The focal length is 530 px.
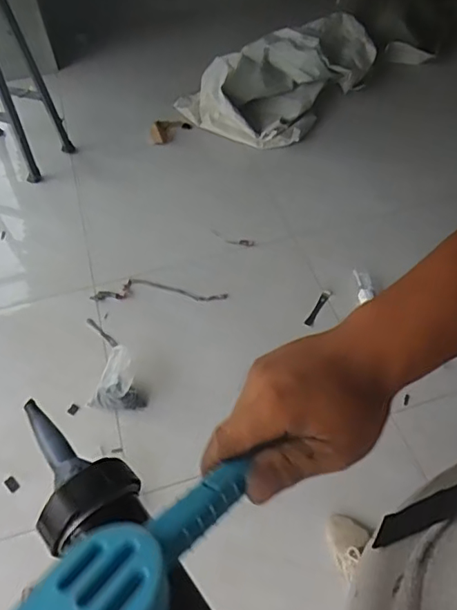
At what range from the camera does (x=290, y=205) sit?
2077 mm

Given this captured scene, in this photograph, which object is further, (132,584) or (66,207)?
(66,207)

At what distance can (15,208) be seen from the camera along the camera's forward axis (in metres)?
2.410

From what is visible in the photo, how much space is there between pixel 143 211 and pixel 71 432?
2.825 feet

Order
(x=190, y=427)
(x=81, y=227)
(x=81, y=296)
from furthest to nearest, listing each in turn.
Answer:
(x=81, y=227) → (x=81, y=296) → (x=190, y=427)

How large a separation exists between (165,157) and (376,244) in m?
0.912

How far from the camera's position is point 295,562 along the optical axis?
1.413m

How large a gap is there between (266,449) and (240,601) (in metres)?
1.168

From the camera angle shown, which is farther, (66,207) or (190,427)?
(66,207)

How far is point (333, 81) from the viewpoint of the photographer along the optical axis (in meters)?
2.378

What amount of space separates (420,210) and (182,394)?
3.948 feet

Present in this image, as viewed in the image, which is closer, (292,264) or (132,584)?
(132,584)

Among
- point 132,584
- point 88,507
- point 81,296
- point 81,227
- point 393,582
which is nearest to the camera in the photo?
point 132,584

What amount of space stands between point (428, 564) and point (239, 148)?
200.3 centimetres

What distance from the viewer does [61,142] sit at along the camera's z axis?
6.967ft

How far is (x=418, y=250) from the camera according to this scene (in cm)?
206.0

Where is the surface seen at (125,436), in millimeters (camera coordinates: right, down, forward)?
(-293, 370, 1565)

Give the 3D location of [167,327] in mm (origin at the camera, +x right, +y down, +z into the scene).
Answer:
(-199, 68, 1748)

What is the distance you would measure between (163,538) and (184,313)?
4.856ft

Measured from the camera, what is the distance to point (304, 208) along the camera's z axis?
2.067 metres

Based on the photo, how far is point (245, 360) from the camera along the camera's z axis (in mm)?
1697

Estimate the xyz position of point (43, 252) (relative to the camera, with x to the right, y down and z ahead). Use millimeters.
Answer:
(-719, -207, 2070)

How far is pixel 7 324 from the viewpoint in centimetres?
173.3
